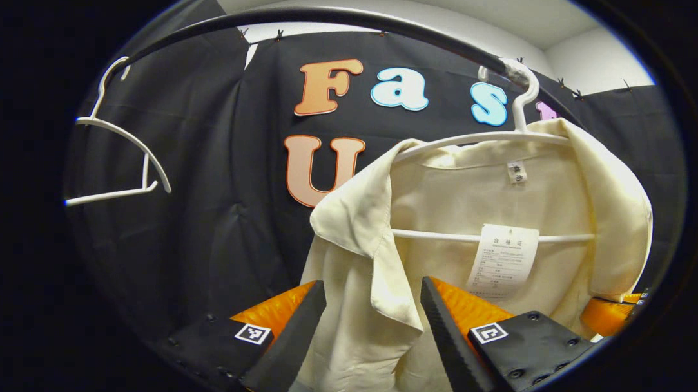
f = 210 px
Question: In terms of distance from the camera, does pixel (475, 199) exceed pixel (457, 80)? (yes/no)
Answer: No.

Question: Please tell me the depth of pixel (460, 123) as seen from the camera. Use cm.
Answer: 66.1

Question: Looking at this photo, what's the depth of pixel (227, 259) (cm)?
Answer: 74.8

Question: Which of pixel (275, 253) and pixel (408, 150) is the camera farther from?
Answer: pixel (275, 253)

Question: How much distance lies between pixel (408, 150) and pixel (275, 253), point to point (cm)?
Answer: 93.8

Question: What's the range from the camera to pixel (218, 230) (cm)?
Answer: 73.2

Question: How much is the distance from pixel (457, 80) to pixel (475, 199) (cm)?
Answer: 82.0

